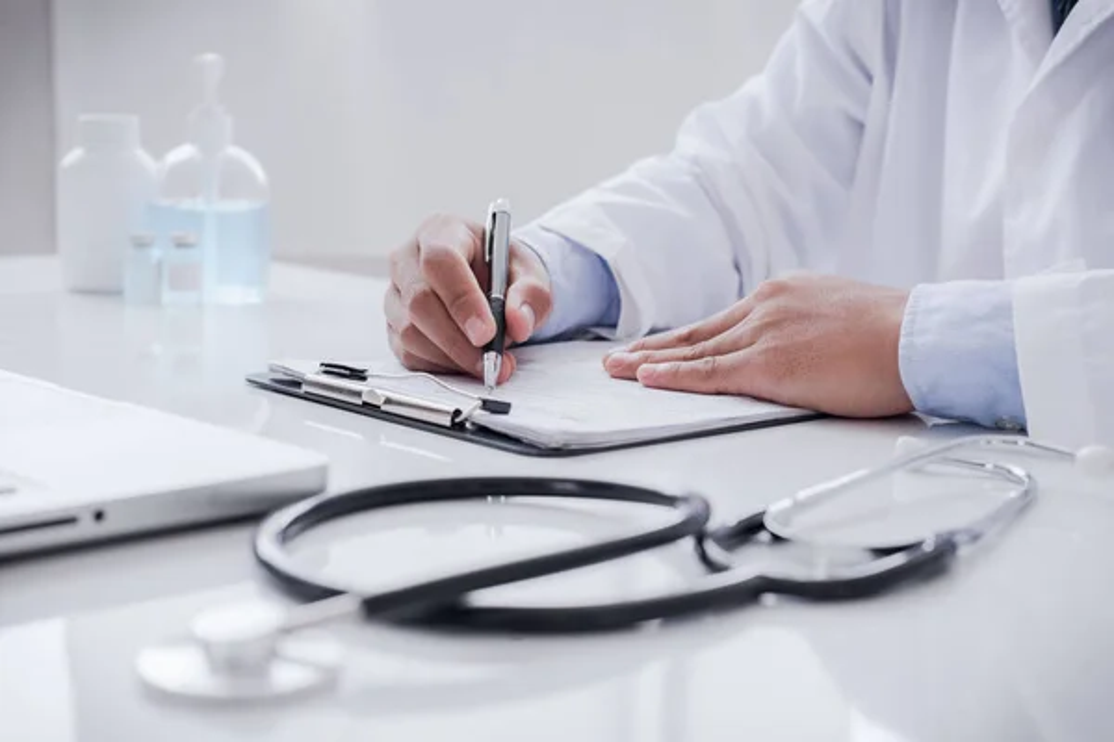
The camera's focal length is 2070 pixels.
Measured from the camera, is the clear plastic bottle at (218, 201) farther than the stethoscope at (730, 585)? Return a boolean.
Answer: True
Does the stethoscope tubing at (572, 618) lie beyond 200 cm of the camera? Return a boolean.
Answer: False
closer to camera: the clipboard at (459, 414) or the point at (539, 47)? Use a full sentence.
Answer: Of the clipboard at (459, 414) and the point at (539, 47), the camera is closer to the clipboard at (459, 414).
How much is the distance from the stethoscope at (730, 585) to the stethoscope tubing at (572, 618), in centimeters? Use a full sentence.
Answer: The distance separating the stethoscope at (730, 585) and the stethoscope tubing at (572, 618) is roughly 5.7 cm.
